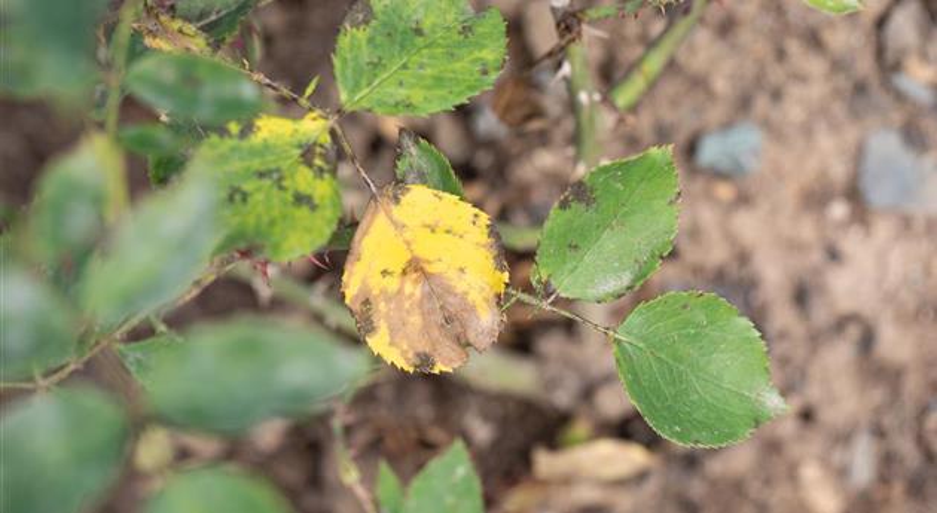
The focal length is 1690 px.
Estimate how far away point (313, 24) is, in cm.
65.9
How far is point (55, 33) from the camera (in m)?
0.256
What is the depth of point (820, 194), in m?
0.613
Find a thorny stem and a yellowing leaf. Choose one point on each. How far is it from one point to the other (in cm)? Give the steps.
Thorny stem: at (564, 314), depth ~ 35.2 cm
Yellowing leaf: at (424, 278), depth ~ 35.0 cm
Difference in the image plane ~ 3.0 cm
Depth difference = 35.2 - 35.0 = 0.2 cm
Distance = sqrt(difference in the image plane**2 + depth difference**2) = sqrt(3.0**2 + 0.2**2) = 3.0 cm
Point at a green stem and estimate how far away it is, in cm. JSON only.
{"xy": [583, 106], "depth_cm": 44.9}
